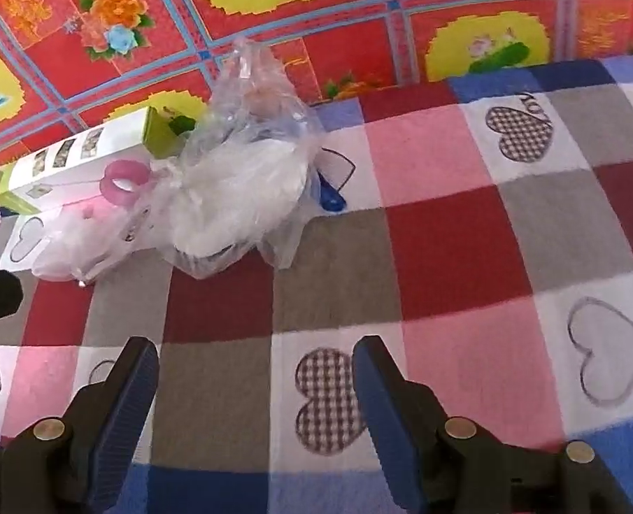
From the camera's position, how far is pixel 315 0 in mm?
262

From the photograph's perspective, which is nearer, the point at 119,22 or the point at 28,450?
the point at 28,450

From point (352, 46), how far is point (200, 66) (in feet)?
0.386

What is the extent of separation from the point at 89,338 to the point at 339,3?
11.70 inches

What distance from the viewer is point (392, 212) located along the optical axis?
0.860 feet

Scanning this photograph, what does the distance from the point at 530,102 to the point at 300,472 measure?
284 mm

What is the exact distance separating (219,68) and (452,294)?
0.770 feet

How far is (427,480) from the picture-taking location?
0.070 metres

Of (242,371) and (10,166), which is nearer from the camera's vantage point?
(242,371)

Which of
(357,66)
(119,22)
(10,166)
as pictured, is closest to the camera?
(119,22)

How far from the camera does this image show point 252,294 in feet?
0.844

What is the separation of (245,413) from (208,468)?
3.7 cm

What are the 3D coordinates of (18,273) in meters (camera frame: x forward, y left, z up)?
(0.332, 0.275, -0.019)

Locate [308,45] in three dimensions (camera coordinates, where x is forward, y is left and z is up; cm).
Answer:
(29.3, 0.3, 15.6)

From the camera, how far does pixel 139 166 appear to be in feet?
1.021

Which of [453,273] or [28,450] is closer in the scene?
[28,450]

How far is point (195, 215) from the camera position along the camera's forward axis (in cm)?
28.5

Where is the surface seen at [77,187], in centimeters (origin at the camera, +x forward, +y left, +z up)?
(34.0, 21.2, 6.1)

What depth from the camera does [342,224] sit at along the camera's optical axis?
0.876ft

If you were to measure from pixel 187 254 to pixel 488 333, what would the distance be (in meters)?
0.194

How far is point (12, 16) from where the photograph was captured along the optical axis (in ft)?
0.753

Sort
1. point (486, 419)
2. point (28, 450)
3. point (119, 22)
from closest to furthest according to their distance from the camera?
point (28, 450)
point (486, 419)
point (119, 22)

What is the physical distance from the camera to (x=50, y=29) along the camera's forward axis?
248mm
